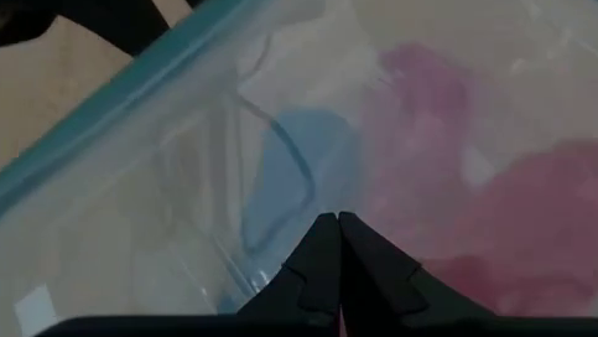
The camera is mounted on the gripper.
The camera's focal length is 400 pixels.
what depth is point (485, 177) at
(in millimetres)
157 millimetres or so.

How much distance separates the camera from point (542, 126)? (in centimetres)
Point (542, 126) sits about 15.8 centimetres away.

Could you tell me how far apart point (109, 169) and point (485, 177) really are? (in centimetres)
Estimated: 17.0 centimetres.

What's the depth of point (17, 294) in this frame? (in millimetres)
The camera is 191 millimetres from point (17, 294).

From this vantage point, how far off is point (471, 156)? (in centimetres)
Estimated at 16.1 centimetres.

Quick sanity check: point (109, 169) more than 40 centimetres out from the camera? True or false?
False

